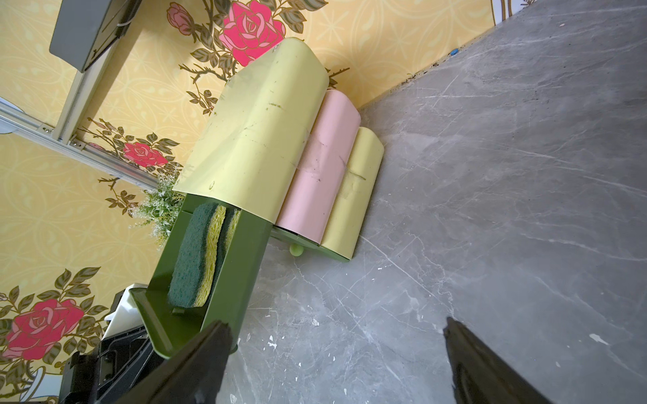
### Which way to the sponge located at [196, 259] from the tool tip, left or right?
Left, I think.

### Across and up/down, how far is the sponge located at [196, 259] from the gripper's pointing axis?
It's 175 mm to the left and 103 mm down in the gripper's frame.

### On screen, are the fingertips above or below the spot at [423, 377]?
In the image, the fingertips are above the spot at [423, 377].

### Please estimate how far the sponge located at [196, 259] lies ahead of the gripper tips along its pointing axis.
168 mm ahead.

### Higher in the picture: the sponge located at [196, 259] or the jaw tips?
The sponge located at [196, 259] is higher in the picture.

